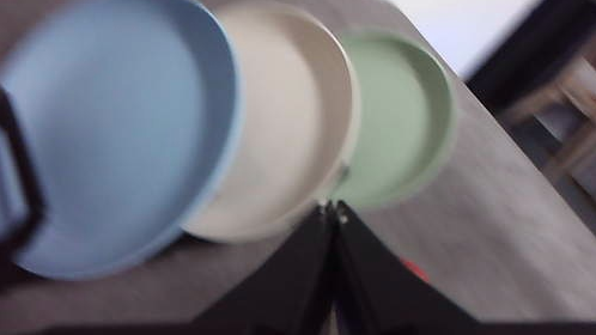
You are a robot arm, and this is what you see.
Prompt: How far are you from the blue plate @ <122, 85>? Measure from the fingertips.
(A) 0.13 m (B) 0.06 m (C) 0.29 m
Response: C

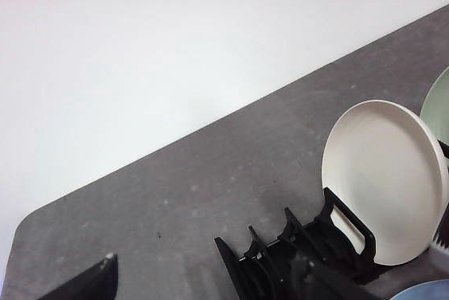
Prompt: How far are you from the cream-white plate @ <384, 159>? Measure from the fingertips.
(A) 0.59 m (B) 0.39 m
Response: B

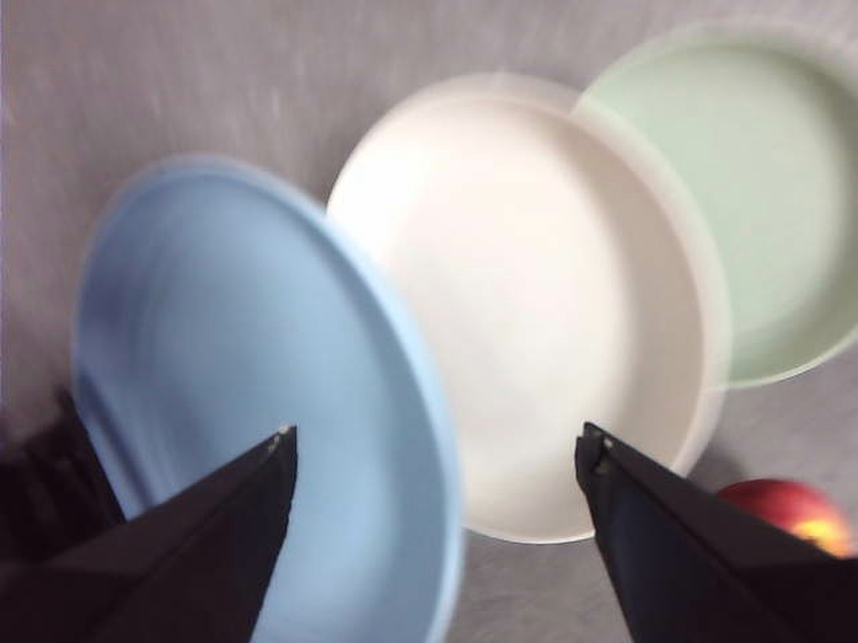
Prompt: How far are you from the blue plate @ <233, 322>? Measure from the fingertips.
(A) 0.19 m (B) 0.08 m (C) 0.12 m
Response: C

